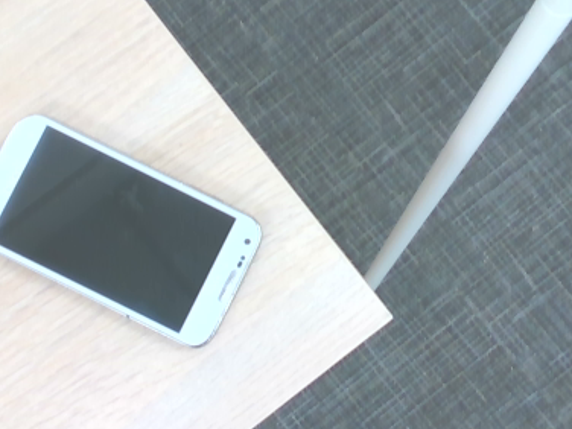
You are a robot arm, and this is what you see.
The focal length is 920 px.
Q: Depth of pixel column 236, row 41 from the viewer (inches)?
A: 44.6
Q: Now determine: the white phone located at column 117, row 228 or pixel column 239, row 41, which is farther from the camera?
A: pixel column 239, row 41
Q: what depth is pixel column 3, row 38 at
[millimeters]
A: 418
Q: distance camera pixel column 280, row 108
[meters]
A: 1.127
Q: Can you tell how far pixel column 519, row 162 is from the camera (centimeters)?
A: 111.8
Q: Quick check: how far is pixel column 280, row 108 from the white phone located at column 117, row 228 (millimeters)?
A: 739
